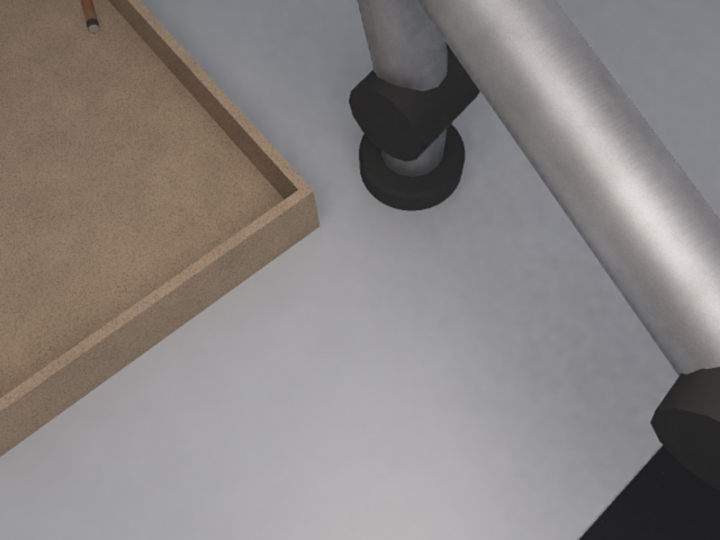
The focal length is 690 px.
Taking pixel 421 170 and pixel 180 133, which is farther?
pixel 180 133

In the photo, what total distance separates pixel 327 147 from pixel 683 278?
0.49 meters

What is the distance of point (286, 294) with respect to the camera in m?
0.71

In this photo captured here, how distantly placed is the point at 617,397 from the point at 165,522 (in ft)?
1.43

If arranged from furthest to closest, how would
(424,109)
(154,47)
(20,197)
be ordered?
(154,47)
(20,197)
(424,109)

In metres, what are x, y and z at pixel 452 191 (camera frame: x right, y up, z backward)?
(0.100, 0.084, -0.745)

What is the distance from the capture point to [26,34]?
33.79 inches

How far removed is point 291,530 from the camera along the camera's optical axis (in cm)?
61.9

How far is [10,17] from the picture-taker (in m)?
0.87

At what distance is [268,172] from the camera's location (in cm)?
73.5

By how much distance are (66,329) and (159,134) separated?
24.4 cm

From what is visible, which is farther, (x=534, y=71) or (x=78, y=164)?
(x=78, y=164)

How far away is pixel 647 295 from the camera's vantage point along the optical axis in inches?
14.92

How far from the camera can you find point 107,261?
729mm

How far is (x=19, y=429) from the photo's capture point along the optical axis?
63.8cm

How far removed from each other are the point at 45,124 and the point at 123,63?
117 millimetres

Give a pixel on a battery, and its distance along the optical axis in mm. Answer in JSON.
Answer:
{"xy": [90, 16], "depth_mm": 848}

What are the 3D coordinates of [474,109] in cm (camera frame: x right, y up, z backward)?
(13.2, 18.5, -79.7)
